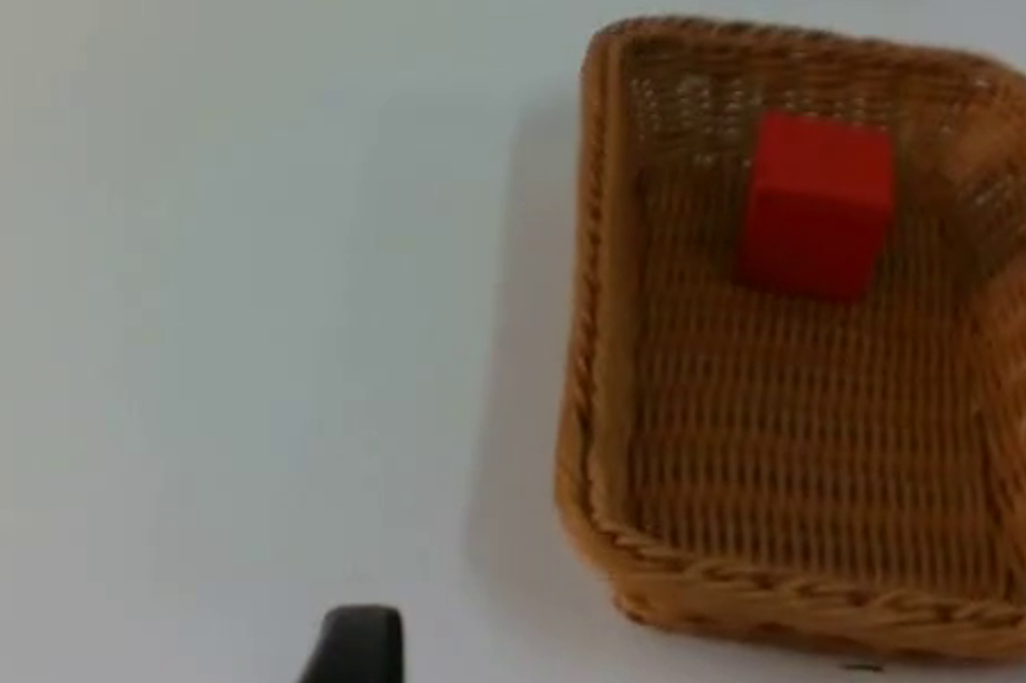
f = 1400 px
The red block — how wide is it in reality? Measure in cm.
approximately 5 cm

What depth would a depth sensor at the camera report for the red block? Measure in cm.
approximately 52 cm

